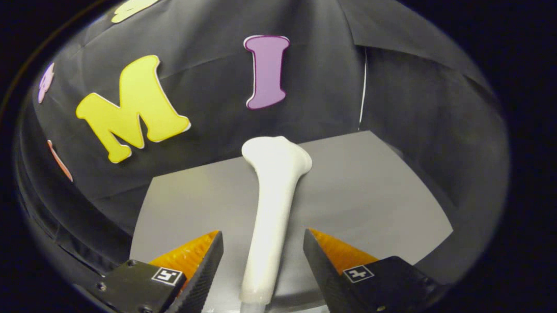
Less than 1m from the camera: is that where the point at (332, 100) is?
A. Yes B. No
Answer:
A. Yes
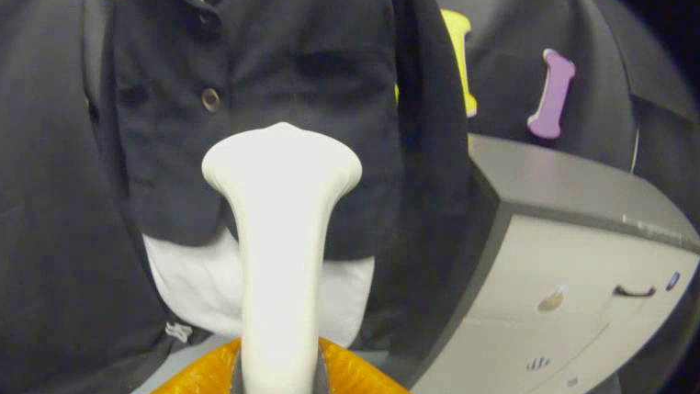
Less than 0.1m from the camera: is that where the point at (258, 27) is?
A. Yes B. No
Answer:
B. No
